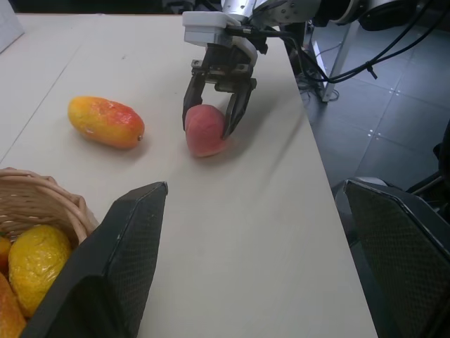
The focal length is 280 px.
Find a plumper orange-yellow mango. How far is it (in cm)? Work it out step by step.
Pixel: (105, 121)
Edge pixels: (68, 109), (143, 133)
Size in pixels = √((143 − 68)² + (133 − 109)²) = 79 px
Actual size ≈ 9.7 cm
Distance = focal length × actual size / size in pixels = 280 × 9.7 / 79 = 34.4 cm
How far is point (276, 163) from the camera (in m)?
0.327
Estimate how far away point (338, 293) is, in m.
0.233
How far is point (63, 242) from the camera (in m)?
0.219
